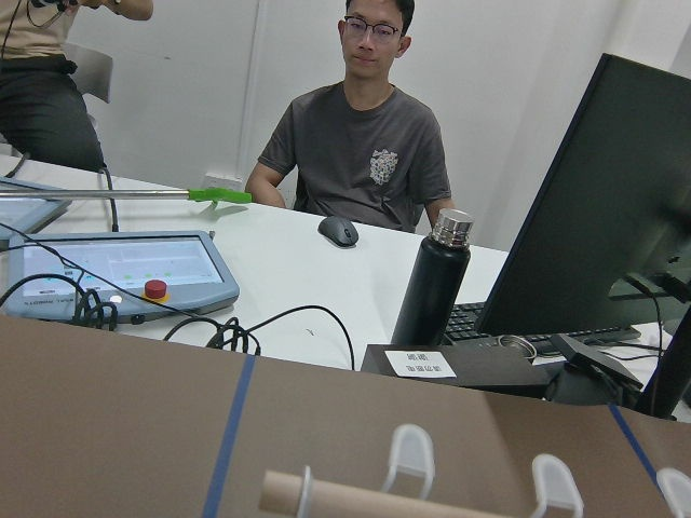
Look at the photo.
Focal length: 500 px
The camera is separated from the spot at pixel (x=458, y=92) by 2265 mm.
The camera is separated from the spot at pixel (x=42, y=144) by 1203 mm.
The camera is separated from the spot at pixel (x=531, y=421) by 509 mm.
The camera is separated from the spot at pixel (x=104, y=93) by 1570 mm.
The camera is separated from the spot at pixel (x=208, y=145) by 2307 mm.
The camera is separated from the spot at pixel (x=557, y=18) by 2144 mm.
